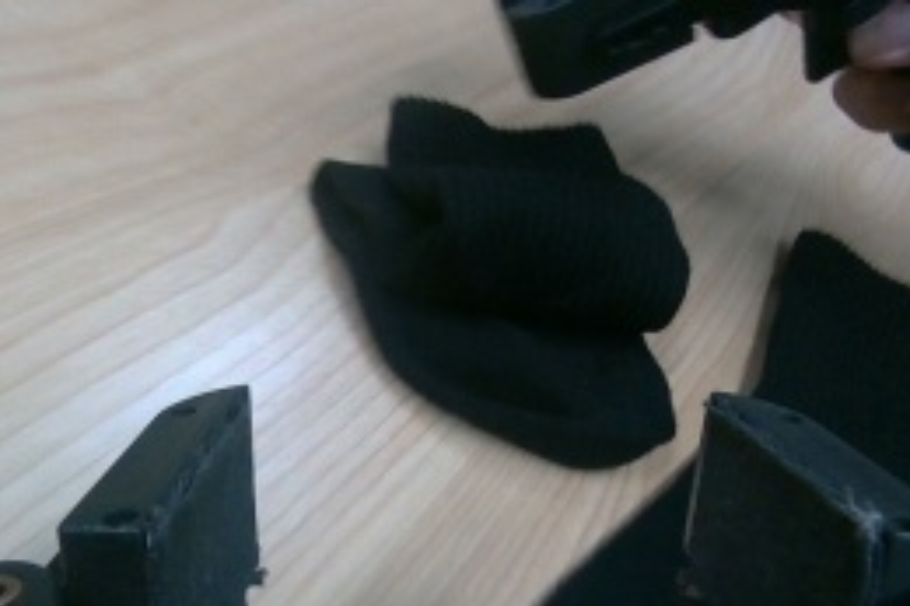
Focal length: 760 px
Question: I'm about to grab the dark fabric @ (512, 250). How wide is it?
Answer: 86 mm

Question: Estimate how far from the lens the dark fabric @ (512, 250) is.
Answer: 177 mm

